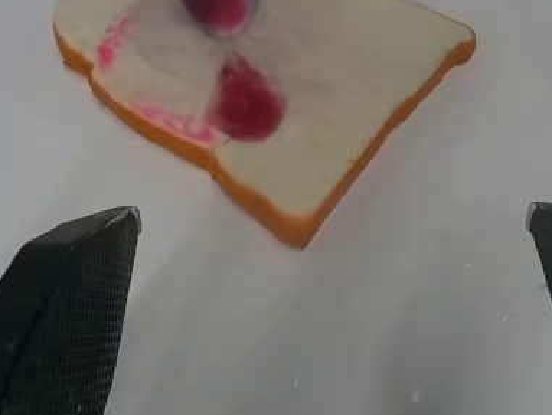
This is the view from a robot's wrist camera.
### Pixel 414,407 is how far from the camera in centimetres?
Approx. 15.3cm

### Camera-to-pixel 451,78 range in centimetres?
Approx. 21.0cm

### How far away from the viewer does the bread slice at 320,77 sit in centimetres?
Approx. 19.3cm

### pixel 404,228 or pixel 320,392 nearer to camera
Pixel 320,392

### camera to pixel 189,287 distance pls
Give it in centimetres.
Approx. 17.1cm

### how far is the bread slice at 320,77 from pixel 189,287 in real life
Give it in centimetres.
Approx. 8.3cm

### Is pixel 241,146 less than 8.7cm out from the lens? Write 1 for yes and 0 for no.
0

